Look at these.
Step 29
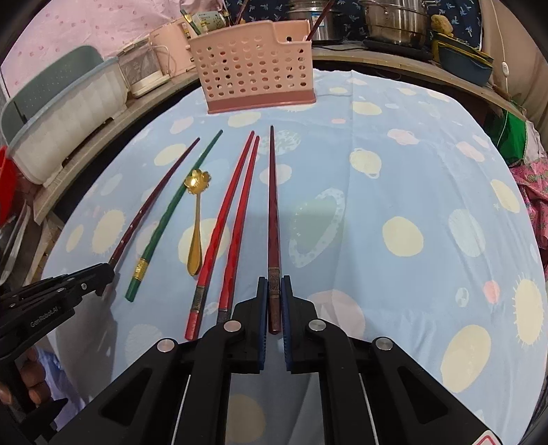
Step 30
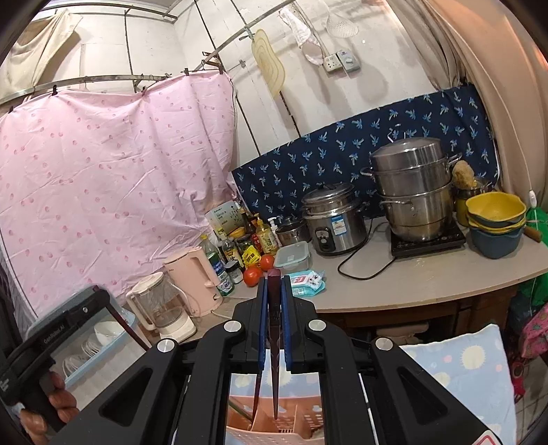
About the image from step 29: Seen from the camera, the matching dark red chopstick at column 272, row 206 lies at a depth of 17.7 centimetres.
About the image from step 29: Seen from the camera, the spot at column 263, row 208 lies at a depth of 17.9 centimetres.
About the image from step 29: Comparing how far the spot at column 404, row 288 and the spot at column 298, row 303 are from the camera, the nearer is the spot at column 298, row 303.
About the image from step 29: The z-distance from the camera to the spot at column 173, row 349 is 6.1 centimetres.
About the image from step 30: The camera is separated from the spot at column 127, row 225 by 72.1 centimetres.
